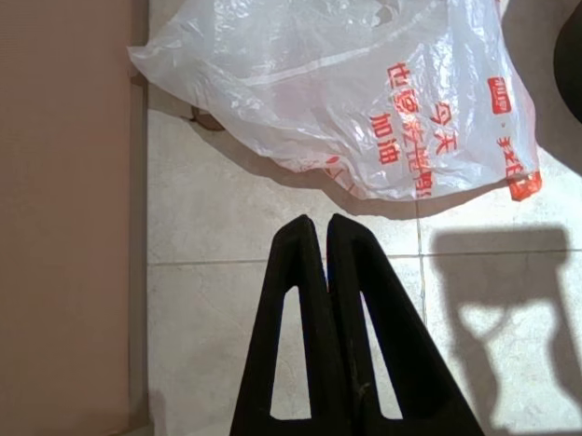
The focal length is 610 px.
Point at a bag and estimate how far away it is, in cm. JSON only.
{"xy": [330, 39], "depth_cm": 65.5}
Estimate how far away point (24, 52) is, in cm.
42.5
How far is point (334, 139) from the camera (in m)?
0.599
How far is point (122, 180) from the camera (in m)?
0.613
